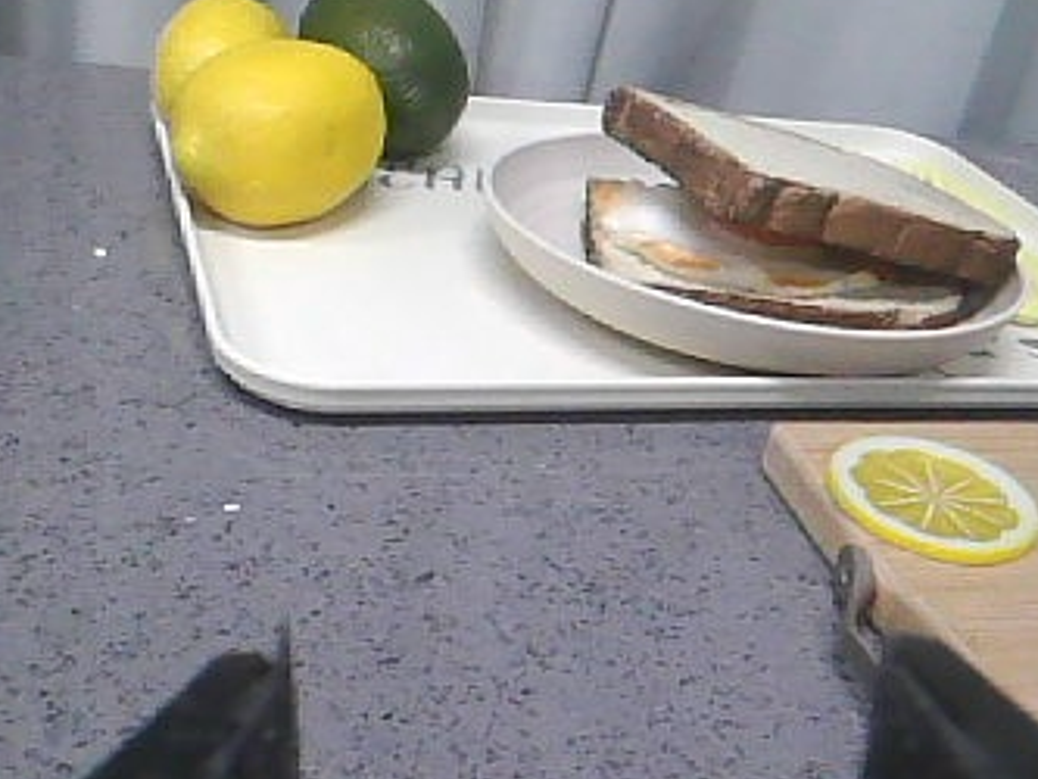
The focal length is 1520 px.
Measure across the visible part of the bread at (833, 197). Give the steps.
Actual span ≈ 15.1 cm
Edges: (606, 133), (1016, 250)
Apparent span = √((1016 - 606)² + (250 - 133)²) = 426 px
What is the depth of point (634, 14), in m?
0.75
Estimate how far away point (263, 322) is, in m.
0.48
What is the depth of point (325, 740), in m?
0.32
